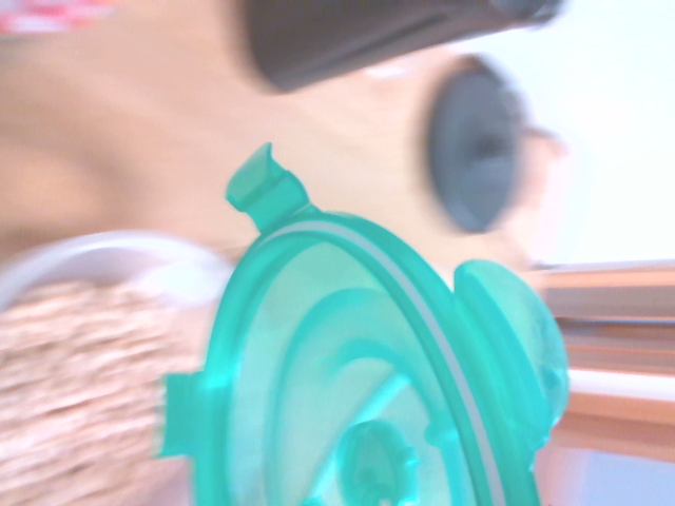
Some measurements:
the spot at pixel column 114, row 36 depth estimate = 15.8 inches
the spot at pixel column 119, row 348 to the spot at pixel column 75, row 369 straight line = 1.1 inches
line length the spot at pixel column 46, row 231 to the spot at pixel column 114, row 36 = 5.1 inches
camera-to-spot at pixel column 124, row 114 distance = 15.9 inches
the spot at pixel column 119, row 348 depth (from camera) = 15.0 inches
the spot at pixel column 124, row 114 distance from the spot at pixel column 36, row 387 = 6.7 inches
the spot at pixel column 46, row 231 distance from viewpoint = 14.4 inches
